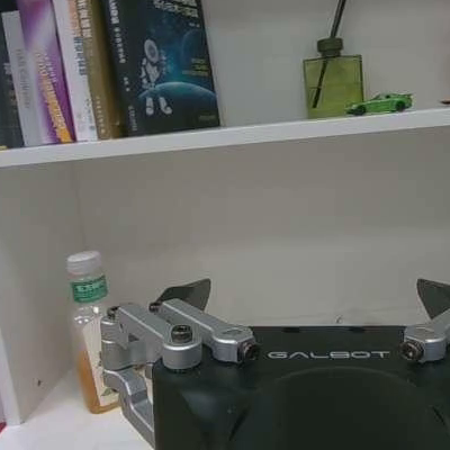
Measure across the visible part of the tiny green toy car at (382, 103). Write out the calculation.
Actual size ≈ 7.5 cm
Edge pixels: (352, 106), (412, 101)
Size in the image = √((412 − 352)² + (106 − 101)²) = 60 px
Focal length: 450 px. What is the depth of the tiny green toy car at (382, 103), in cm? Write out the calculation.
Distance from the camera = focal length × actual size ÷ size in the image = 450 × 7.5 ÷ 60 = 56.2 cm
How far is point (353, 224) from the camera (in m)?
0.75
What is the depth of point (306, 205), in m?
0.74
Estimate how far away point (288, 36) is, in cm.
69.8
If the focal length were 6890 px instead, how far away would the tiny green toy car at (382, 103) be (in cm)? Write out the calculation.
Distance from the camera = focal length × actual size ÷ size in the image = 6890 × 7.5 ÷ 60 = 861.2 cm
